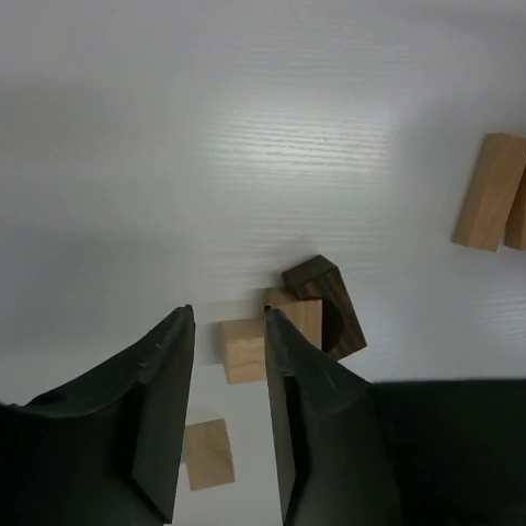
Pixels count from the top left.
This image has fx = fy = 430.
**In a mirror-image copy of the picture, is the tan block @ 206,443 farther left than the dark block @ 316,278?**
no

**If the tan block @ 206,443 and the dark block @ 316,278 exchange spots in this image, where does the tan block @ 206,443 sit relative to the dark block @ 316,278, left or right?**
right

